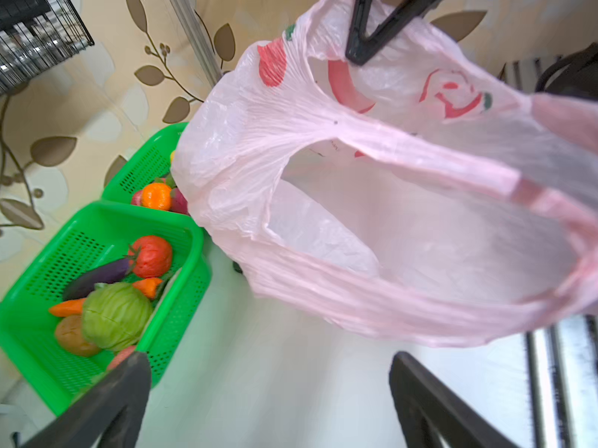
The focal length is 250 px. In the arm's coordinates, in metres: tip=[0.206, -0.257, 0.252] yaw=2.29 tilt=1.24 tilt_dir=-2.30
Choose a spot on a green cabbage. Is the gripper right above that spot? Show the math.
Green cabbage: pixel (116, 308)
Spot straight below the gripper: (347, 434)
Offset right in the image: about -0.276 m
Offset up in the image: about 0.133 m
Image right, in the arm's axes = (cos(yaw), sin(yaw)) = (cos(2.29), sin(2.29)) = (-0.659, 0.752)
Image up, in the arm's axes = (-sin(yaw), cos(yaw)) = (-0.752, -0.659)
Move = offset right * image right + offset up * image up = -0.276 * (-0.659, 0.752) + 0.133 * (-0.752, -0.659) = (0.082, -0.295) m
Target = tip + move = (0.206, -0.257) + (0.082, -0.295) = (0.288, -0.552) m
Length of the move = sqrt(0.082^2 + (-0.295)^2) = 0.306 m
Lined up (within 0.02 m)? 0.306 >= 0.02, so no
